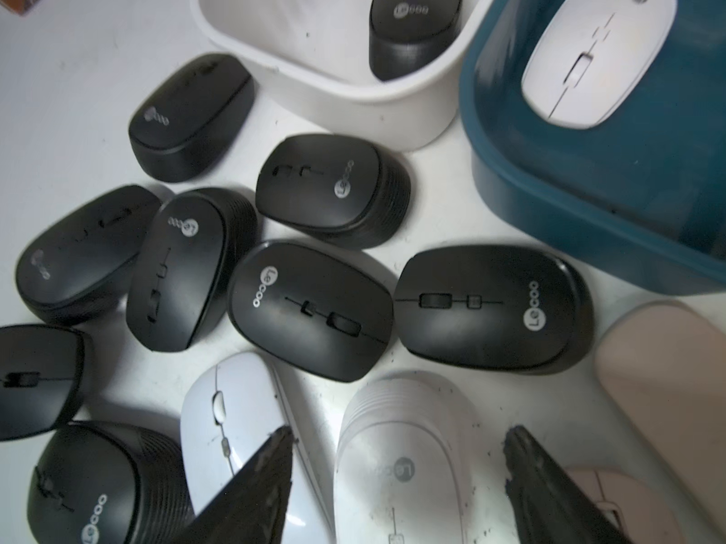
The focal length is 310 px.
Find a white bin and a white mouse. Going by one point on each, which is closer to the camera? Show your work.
White bin: at (301, 42), depth ≈ 23.1 cm
White mouse: at (600, 42), depth ≈ 16.3 cm
Comparison: 16.3 < 23.1
Closer to the camera: white mouse
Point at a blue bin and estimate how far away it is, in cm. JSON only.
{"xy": [689, 197], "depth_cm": 16.3}
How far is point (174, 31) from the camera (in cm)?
25.5
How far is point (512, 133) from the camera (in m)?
0.185
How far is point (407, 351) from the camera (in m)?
0.172
